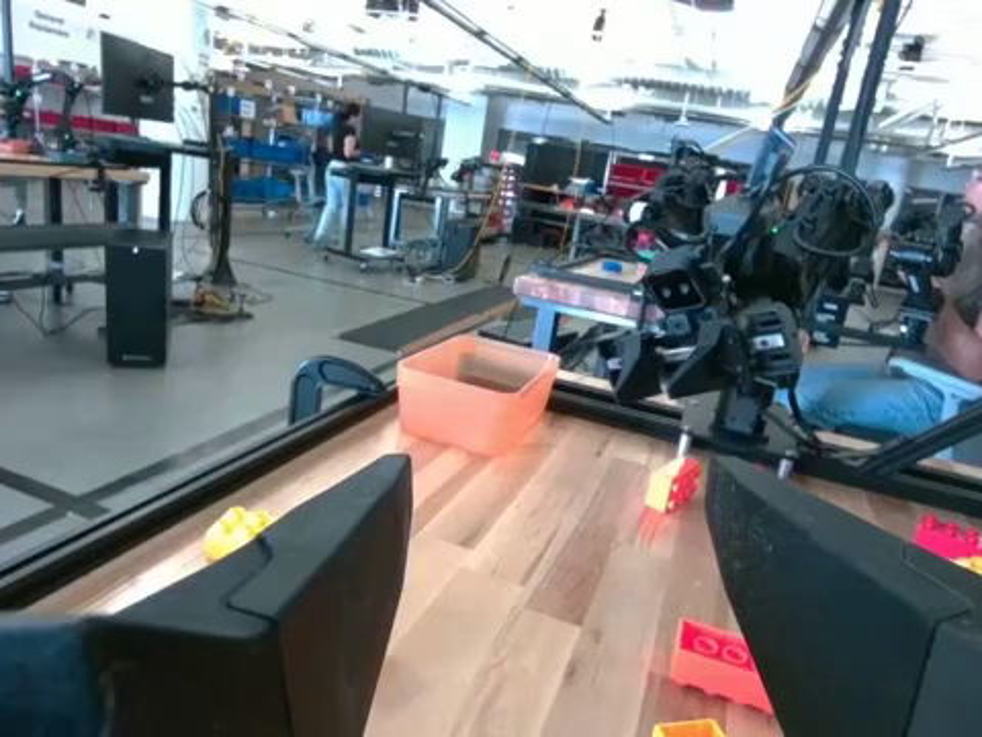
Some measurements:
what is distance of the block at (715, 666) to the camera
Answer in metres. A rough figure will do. approximately 0.36 m
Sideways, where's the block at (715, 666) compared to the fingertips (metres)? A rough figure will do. 0.10 m to the right
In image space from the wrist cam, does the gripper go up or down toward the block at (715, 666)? down
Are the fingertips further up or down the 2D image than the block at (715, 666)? up
